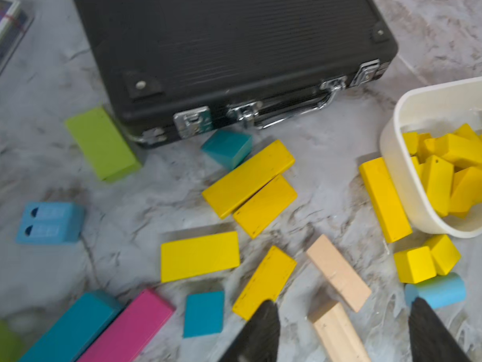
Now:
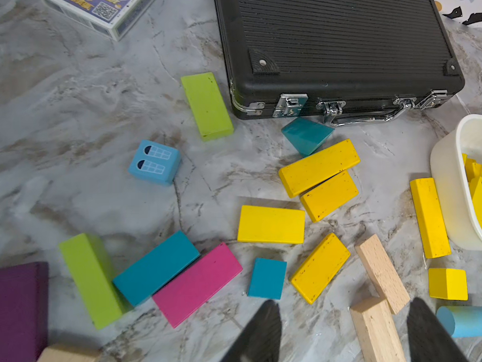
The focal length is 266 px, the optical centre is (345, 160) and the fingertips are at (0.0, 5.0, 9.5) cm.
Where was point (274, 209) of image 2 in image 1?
[200, 238]
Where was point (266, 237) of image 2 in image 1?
[195, 270]
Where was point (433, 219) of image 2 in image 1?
[388, 202]
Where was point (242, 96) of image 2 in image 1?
[130, 127]
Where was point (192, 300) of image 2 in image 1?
[120, 358]
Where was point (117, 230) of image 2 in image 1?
[23, 305]
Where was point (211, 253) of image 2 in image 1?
[134, 303]
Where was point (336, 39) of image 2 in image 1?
[234, 34]
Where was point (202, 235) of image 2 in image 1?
[125, 285]
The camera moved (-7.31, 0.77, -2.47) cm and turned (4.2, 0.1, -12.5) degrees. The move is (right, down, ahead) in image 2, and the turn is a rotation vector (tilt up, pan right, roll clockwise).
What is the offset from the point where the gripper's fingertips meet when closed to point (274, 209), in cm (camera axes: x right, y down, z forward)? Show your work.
Same point in image 1: (200, 238)
Lens distortion: small
Corrected for the turn = (200, 238) rotated by (-4.2, -0.1, 12.5) degrees = (181, 225)
Shift in x = 181 - 274 = -93 px
Pixels from centre = 181 - 345 = -164 px
Depth = (focal length · move right - pixels from centre · move ahead) / shift = (266 · (-7.31) - (-164) · (-2.47)) / (-93) = (-1944.46 - 405.08) / (-93) = -2349.54 / (-93) = 25.3 cm
Right of the camera ≈ -6.7 cm
Down from the camera ≈ 4.3 cm
From the fingertips = (right, down, depth) - fingertips = (-6.7, 4.3, 25.3) - (0.0, 5.0, 9.5) = (-6.7, -0.7, 15.8) cm
Is that point where the fingertips would close? no
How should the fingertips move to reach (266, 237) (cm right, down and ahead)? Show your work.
Same point in image 1: (195, 270)
Lens distortion: small
Corrected for the turn = (195, 270) rotated by (-4.2, -0.1, 12.5) degrees = (167, 257)
Shift in x = 167 - 266 = -99 px
Pixels from centre = 167 - 345 = -178 px
Depth = (focal length · move right - pixels from centre · move ahead) / shift = (266 · (-7.31) - (-178) · (-2.47)) / (-99) = (-1944.46 - 439.66) / (-99) = -2384.12 / (-99) = 24.1 cm
Right of the camera ≈ -7.1 cm
Down from the camera ≈ 6.4 cm
From the fingertips = (right, down, depth) - fingertips = (-7.1, 6.4, 24.1) - (0.0, 5.0, 9.5) = (-7.1, 1.4, 14.6) cm
Is that point where the fingertips would close? no
